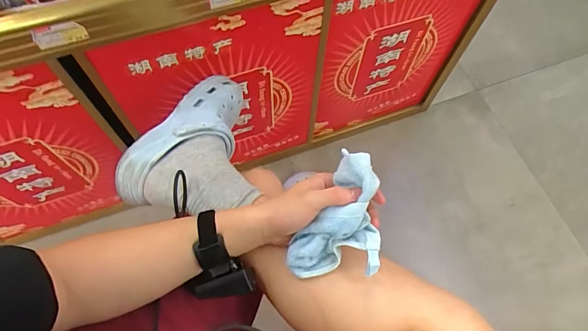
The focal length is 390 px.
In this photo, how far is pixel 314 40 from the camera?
775 mm

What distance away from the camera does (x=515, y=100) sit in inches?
53.35

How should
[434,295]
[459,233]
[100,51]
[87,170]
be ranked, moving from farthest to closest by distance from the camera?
[459,233] > [87,170] > [100,51] > [434,295]

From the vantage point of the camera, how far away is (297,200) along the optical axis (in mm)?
427

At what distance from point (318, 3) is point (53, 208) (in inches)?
31.56

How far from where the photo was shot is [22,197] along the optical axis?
854mm

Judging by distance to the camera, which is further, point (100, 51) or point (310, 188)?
point (100, 51)

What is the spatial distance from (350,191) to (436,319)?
16.4 centimetres

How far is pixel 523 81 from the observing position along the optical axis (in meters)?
1.377

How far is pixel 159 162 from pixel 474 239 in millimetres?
955

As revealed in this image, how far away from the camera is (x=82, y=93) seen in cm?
65.3

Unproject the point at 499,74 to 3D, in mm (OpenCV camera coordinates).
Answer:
(733, -324, 1373)

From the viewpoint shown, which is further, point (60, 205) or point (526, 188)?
point (526, 188)

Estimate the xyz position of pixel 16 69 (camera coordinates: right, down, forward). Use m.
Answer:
(-0.403, -0.139, 0.561)

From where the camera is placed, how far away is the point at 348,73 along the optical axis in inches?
36.90

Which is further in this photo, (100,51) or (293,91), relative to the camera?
(293,91)

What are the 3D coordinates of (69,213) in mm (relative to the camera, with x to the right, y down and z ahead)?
(-582, 124, 998)

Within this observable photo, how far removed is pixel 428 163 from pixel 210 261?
900 mm

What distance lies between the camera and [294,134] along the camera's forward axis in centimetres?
112.0

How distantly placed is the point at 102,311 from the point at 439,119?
3.653 feet

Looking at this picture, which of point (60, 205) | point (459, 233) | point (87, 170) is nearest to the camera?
point (87, 170)

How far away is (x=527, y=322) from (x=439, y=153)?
0.521m

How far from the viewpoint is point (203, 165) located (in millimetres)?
547
